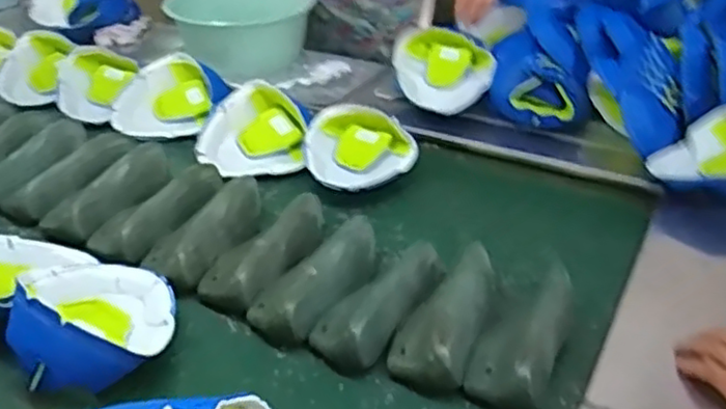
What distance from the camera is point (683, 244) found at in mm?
991

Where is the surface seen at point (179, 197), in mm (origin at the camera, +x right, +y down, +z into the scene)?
(-259, -10, 989)

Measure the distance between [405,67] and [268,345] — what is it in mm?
665

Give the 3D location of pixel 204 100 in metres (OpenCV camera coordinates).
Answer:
(-0.298, -0.196, 1.316)

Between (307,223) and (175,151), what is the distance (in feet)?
1.330

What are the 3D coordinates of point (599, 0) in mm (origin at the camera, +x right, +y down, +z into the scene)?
(435, -374, 1283)

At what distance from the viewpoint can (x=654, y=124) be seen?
43.90 inches

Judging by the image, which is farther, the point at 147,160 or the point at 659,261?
the point at 147,160

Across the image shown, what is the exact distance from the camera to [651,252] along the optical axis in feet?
3.077

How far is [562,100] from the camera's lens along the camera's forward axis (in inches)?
47.05

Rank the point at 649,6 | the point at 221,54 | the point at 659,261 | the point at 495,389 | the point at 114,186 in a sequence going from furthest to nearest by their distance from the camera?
the point at 221,54, the point at 649,6, the point at 114,186, the point at 659,261, the point at 495,389

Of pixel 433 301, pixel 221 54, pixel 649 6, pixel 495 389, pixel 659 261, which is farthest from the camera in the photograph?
pixel 221 54

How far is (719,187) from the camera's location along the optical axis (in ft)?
3.261

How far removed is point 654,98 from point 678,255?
29.6cm

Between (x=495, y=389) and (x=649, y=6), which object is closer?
(x=495, y=389)

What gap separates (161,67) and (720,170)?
98.8 cm

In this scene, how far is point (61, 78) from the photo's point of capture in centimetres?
138.7

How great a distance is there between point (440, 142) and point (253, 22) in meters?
0.483

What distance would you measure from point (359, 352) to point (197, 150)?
549 mm

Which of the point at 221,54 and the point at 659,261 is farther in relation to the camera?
the point at 221,54

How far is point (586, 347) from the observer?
786mm

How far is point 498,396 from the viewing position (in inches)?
28.08

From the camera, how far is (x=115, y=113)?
4.227ft
